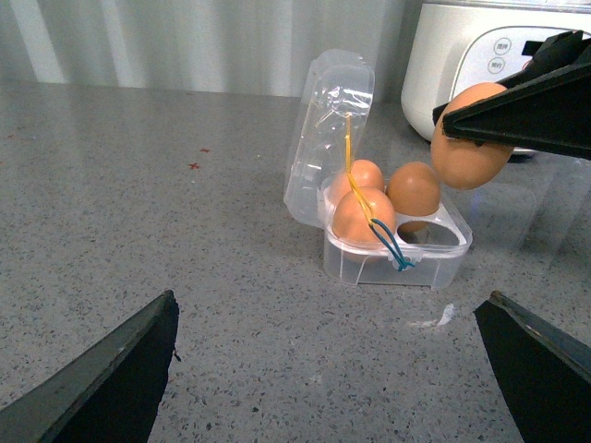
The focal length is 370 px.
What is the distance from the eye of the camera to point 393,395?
0.185 metres

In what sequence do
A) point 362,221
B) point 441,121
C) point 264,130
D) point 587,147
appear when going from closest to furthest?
1. point 587,147
2. point 441,121
3. point 362,221
4. point 264,130

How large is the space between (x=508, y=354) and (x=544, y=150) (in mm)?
135

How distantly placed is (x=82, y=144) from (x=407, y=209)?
397 millimetres

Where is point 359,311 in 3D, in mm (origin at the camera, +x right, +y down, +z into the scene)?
(41, 53, 232)

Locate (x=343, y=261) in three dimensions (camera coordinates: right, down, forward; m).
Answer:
(0.032, 0.023, 0.243)

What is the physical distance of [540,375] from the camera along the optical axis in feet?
0.260

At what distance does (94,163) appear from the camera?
1.315 ft

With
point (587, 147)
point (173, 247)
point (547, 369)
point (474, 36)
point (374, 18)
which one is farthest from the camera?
point (374, 18)

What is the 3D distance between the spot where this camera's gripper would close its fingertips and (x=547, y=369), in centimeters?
5.2

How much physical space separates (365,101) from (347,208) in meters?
0.071

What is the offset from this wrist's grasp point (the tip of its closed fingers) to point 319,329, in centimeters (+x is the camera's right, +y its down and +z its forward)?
(0.6, 3.9, 11.7)

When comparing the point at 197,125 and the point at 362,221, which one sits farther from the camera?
the point at 197,125

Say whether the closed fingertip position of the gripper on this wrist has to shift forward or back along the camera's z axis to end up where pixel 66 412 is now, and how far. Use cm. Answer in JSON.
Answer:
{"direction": "back", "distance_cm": 4.2}

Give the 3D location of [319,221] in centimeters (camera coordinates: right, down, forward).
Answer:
(1.6, -0.4, 25.4)

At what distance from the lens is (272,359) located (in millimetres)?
199

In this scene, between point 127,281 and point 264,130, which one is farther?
point 264,130

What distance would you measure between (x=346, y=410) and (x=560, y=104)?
0.173 meters

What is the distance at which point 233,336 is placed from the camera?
0.693 feet

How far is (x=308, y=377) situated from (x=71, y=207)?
10.27 inches

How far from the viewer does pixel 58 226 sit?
29.6 cm

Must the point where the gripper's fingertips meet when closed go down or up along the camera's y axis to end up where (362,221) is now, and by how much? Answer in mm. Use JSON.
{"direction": "up", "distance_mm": 25}

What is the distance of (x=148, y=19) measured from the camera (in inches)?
25.25

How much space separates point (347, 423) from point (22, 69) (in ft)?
2.791

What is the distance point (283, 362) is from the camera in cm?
19.8

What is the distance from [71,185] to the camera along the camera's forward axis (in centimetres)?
35.7

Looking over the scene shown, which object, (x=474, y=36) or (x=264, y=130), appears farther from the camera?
(x=264, y=130)
